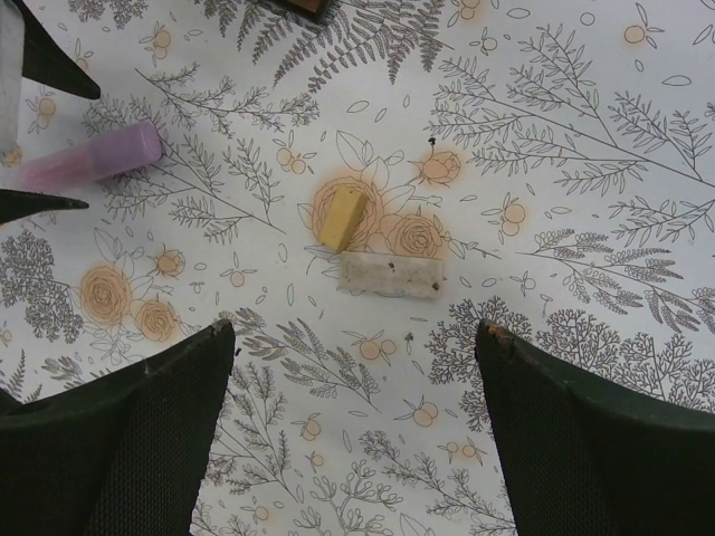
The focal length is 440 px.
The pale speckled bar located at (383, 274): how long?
0.053 m
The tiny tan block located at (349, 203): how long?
0.032 m
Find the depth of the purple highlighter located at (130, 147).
0.251 m
